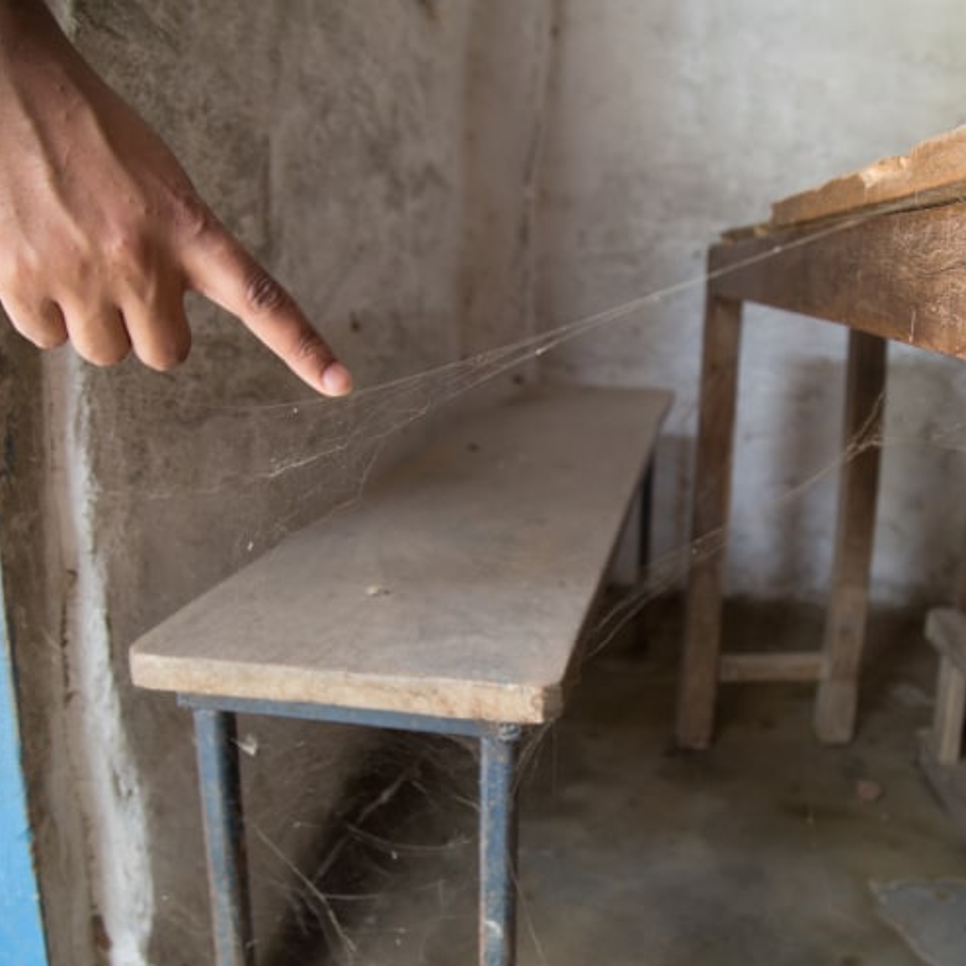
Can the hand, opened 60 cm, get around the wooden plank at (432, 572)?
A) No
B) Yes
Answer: B
